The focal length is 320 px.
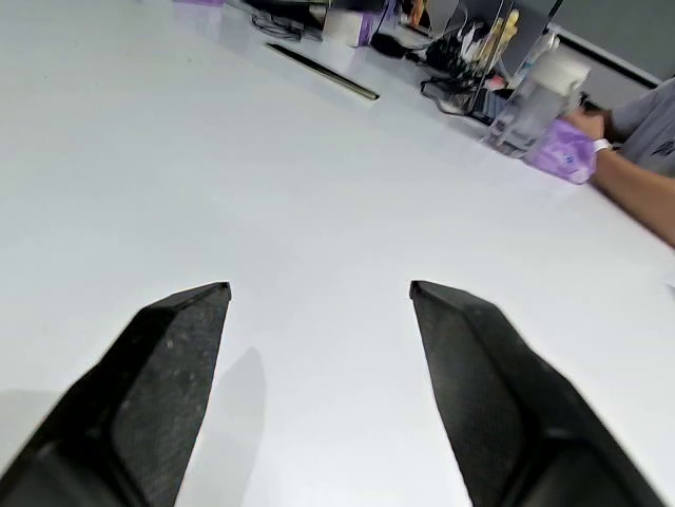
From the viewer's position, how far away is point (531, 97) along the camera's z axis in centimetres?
54.0

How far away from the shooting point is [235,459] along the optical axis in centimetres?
13.2

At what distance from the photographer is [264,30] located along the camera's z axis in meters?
0.608

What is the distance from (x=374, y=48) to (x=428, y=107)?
0.330 meters

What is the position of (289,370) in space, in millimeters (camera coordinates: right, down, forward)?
(-22, 51, 166)

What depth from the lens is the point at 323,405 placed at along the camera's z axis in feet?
0.520

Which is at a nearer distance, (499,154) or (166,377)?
(166,377)

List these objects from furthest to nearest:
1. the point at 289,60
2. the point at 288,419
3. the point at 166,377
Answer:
1. the point at 289,60
2. the point at 288,419
3. the point at 166,377

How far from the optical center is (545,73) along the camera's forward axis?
51.8 cm

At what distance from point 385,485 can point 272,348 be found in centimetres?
8.3

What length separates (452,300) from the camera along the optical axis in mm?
77

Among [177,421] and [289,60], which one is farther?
[289,60]

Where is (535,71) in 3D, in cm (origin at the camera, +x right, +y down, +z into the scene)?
(34.2, -33.7, 53.8)

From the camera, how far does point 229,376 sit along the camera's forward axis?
15.4 cm

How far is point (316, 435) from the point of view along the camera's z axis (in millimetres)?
148

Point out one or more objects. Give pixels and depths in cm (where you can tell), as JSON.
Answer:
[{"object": "purple pack", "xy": [564, 148], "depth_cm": 58.4}, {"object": "clear bottle", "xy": [538, 95]}]

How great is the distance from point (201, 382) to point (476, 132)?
701 mm
